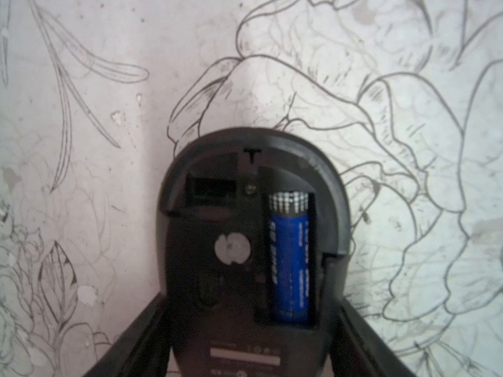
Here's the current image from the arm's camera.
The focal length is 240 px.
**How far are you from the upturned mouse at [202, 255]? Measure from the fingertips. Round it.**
0.04 meters

